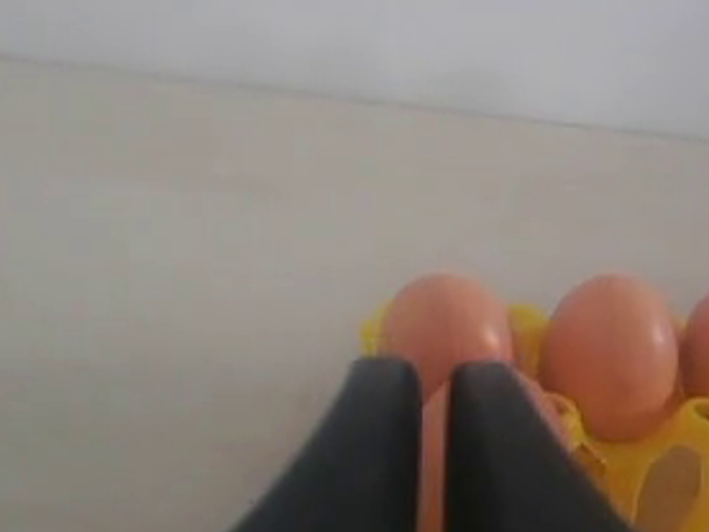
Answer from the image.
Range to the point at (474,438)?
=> 97 millimeters.
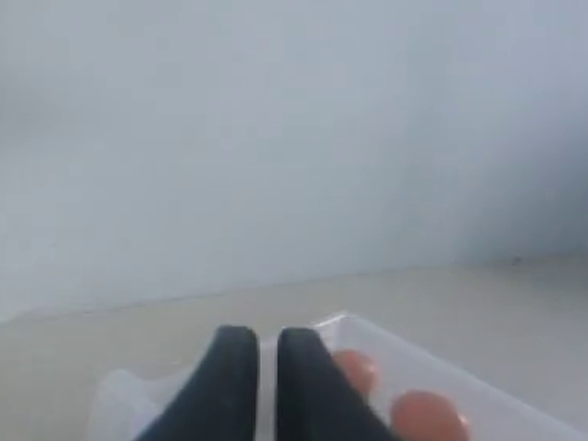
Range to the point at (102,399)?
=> 430 millimeters.
